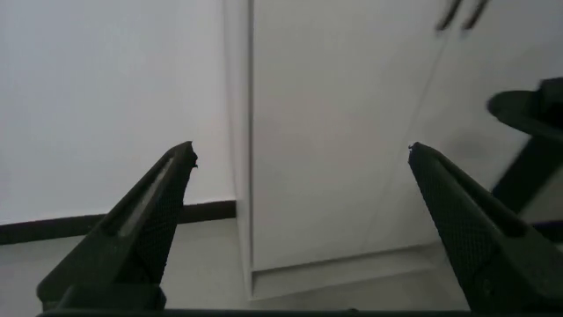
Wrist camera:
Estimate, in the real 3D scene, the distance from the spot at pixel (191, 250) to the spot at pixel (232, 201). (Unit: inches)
Looks like 5.8 in.
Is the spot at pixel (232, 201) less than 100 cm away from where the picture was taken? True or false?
True
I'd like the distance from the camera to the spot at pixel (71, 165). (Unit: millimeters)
Roughly 560 mm from the viewpoint.
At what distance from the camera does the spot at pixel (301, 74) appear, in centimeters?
It's 29.8 cm away.
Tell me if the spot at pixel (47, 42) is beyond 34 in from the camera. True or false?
False
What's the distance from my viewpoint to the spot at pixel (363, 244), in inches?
Estimated at 21.7 in.
